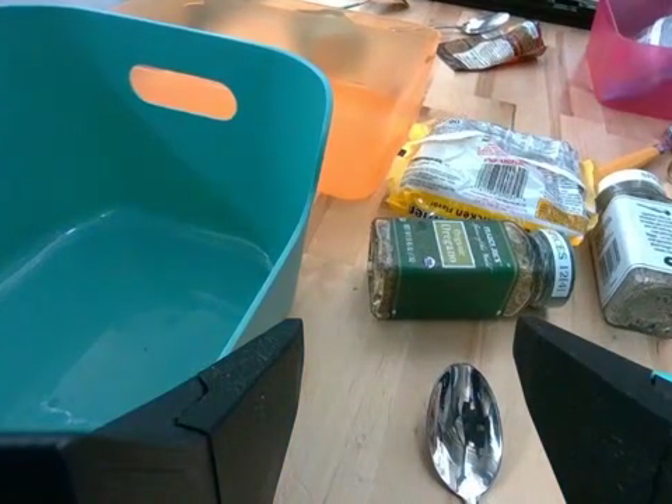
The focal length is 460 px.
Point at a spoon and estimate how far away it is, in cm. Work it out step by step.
Location: (465, 436)
Endpoints: (427, 434), (501, 434)
Span in pixels = 501 - 427 = 74 px
True span ≈ 3.3 cm
Distance from the camera = focal length * true span / span in pixels = 460 * 3.3 / 74 = 20.5 cm
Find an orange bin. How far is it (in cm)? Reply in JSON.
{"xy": [371, 51], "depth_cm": 42.2}
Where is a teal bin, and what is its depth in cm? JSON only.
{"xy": [112, 214], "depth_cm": 28.5}
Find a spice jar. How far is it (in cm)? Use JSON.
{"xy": [654, 286], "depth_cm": 24.0}
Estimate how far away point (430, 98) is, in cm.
44.8
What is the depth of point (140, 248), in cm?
27.1
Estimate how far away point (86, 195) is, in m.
0.27
